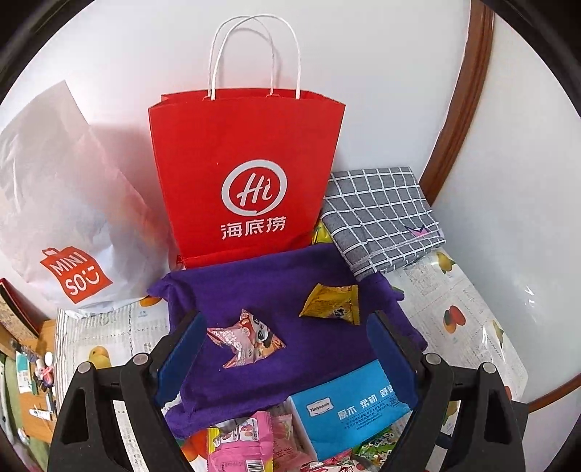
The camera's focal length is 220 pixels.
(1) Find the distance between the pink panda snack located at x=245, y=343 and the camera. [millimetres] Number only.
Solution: 230
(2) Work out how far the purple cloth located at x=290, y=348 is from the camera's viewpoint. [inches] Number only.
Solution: 11.3
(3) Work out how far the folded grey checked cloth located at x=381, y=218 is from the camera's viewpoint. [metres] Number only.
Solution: 0.435
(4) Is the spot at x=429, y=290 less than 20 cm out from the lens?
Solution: nope
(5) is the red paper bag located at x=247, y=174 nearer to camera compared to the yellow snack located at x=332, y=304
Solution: yep
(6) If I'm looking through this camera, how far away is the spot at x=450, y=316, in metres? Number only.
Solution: 0.350
